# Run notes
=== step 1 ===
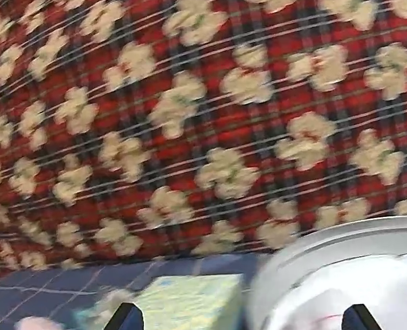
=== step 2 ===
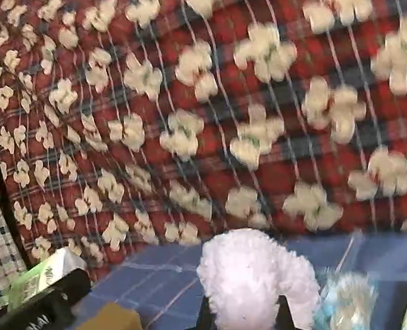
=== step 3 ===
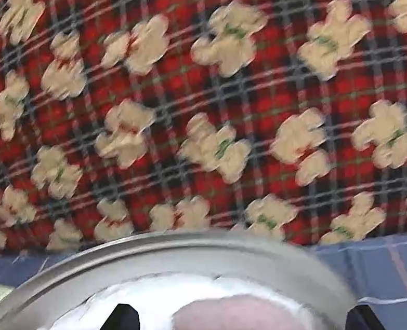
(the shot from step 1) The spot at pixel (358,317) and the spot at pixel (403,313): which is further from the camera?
The spot at pixel (403,313).
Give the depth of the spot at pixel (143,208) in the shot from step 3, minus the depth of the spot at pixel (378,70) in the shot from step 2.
3.1 in.
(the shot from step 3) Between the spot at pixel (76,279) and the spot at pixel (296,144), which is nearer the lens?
The spot at pixel (76,279).
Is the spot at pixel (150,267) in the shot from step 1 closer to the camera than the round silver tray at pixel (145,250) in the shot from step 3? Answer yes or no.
No.
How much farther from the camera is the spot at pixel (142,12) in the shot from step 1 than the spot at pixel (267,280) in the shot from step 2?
11.9 in.
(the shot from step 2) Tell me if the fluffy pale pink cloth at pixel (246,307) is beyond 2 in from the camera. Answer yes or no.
Yes.
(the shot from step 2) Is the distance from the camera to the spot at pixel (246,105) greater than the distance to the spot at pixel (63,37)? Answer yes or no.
No.
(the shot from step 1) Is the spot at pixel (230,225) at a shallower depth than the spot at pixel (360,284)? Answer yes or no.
No.
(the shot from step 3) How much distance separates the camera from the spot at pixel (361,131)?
12.1 in.
